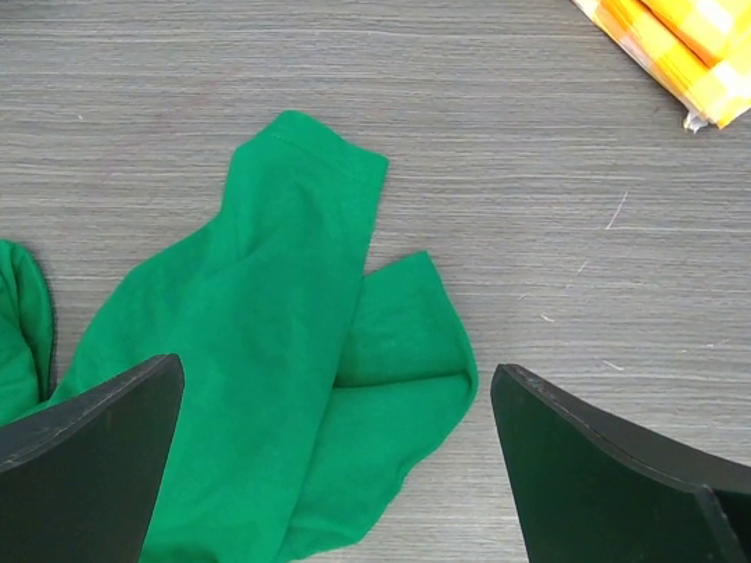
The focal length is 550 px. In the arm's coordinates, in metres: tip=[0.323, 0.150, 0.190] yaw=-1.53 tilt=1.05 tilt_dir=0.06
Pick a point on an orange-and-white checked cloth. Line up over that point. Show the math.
Orange-and-white checked cloth: at (707, 35)
Going straight down, the gripper lands at: (349, 391)
Error right in the image: about 0.209 m
Error up in the image: about 0.204 m
Image right, in the arm's axes = (cos(yaw), sin(yaw)) = (cos(-1.53), sin(-1.53)) = (0.041, -0.999)
Image up, in the arm's axes = (-sin(yaw), cos(yaw)) = (0.999, 0.041)
Move = error right * image right + error up * image up = 0.209 * (0.041, -0.999) + 0.204 * (0.999, 0.041) = (0.212, -0.200) m
Goal = tip + move = (0.323, 0.150) + (0.212, -0.200) = (0.535, -0.050) m
Length of the move = sqrt(0.212^2 + (-0.200)^2) = 0.291 m
Lined up already (within 0.02 m)? 0.291 >= 0.02, so no
